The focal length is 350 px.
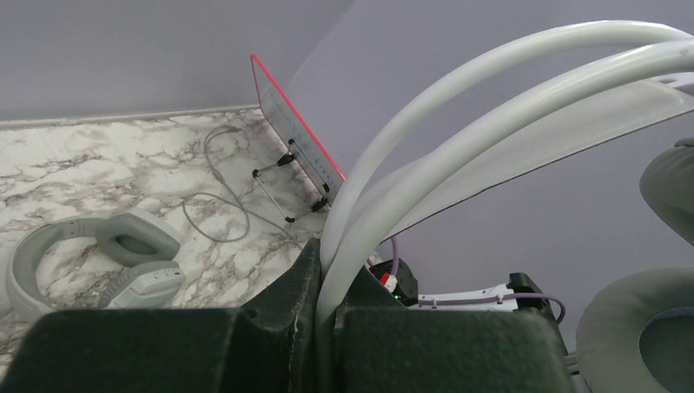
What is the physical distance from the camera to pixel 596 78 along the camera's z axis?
0.07m

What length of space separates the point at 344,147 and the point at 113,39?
0.61m

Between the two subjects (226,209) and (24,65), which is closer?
(24,65)

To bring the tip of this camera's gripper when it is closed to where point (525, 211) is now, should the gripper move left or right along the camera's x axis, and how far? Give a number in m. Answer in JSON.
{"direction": "right", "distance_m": 0.417}

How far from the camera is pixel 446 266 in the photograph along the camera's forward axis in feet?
3.19

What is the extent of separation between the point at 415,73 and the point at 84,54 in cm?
67.1

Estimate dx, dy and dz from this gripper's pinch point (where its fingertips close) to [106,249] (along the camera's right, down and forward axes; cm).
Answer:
(-37.0, 5.7, 39.5)

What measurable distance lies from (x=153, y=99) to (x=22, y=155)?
0.26 m

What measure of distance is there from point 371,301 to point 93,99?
0.77 m

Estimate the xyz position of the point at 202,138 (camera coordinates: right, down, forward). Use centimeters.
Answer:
(-34.5, -14.4, 82.5)

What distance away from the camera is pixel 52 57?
53.3cm

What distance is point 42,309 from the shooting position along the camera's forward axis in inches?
16.64

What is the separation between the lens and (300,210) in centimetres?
91.3

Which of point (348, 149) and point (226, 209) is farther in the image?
point (348, 149)

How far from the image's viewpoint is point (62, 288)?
501mm

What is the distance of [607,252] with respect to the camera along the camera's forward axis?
2.488ft

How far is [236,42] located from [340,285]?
799mm

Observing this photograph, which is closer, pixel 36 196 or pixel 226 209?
pixel 36 196

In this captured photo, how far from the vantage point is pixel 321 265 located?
108 mm

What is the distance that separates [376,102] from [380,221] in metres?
0.91

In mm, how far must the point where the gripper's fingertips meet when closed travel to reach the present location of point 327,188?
696

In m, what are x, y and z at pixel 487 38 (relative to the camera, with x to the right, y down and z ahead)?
(0.302, -0.356, 0.774)

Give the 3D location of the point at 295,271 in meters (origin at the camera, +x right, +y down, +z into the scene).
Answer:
(-0.016, 0.020, 0.102)

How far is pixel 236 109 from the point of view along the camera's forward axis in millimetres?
962

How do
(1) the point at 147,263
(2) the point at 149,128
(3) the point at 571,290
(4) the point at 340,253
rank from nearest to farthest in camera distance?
(4) the point at 340,253 → (1) the point at 147,263 → (2) the point at 149,128 → (3) the point at 571,290

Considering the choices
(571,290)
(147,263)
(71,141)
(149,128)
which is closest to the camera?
(147,263)

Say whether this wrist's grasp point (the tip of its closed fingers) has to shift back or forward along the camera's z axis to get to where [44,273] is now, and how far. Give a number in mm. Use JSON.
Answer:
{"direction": "forward", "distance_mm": 348}
